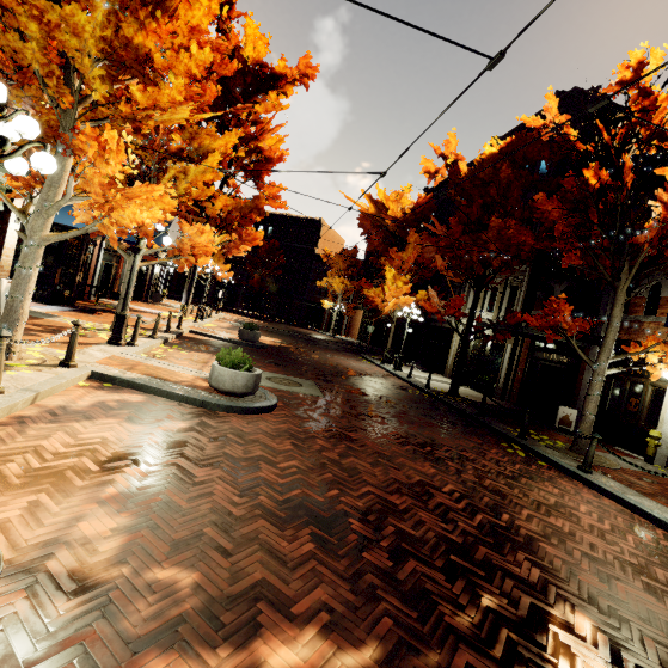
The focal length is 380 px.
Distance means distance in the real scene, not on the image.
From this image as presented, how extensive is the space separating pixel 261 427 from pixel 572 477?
6607 millimetres

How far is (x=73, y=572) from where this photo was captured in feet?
8.98

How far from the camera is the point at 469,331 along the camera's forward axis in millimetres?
15090

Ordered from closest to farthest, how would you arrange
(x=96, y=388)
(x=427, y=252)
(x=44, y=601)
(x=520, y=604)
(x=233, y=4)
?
(x=44, y=601)
(x=520, y=604)
(x=96, y=388)
(x=427, y=252)
(x=233, y=4)

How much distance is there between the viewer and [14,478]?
143 inches

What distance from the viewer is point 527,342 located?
1735 centimetres

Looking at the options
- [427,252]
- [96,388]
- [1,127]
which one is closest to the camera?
[1,127]

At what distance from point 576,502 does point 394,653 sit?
5.53 meters

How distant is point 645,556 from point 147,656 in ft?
20.0

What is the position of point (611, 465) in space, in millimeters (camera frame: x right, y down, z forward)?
(6849, 3232, 9550)

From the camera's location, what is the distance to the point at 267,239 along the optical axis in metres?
53.2

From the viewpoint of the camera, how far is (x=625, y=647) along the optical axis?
131 inches

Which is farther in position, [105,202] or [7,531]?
[105,202]

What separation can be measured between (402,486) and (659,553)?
3.62 m

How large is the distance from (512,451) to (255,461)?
6.73 metres

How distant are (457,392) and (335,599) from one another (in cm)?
1291

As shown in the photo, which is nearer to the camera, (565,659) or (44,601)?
(44,601)

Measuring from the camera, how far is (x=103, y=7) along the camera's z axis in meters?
5.48

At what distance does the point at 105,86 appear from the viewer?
621 centimetres

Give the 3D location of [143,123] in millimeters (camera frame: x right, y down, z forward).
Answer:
(-3435, -3810, 6793)

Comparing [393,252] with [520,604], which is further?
[393,252]

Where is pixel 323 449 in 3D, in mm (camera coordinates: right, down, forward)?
(-176, 1888, 6330)

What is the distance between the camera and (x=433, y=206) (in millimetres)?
22848
